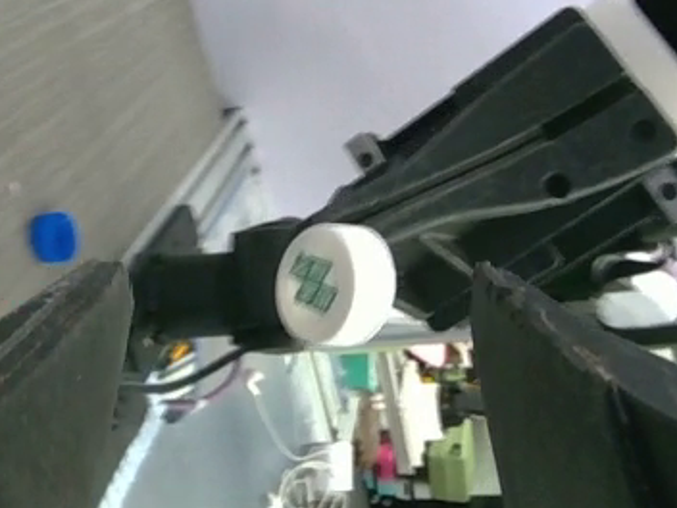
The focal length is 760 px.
Prompt: Tell me how far the end effector's fingertips are from the small round white plastic cap at [335, 287]. [inches] Tell me briefly.
Response: 1.2 inches in a straight line.

Prompt: State the lateral offset of the blue cap at [52, 229] with respect to the gripper tips. [inches] Tell me briefly.
Response: About 5.9 inches left, I think.

Prompt: Range to the blue cap at [52, 229] in inches? Answer in a sentence.
Response: The depth is 17.6 inches.

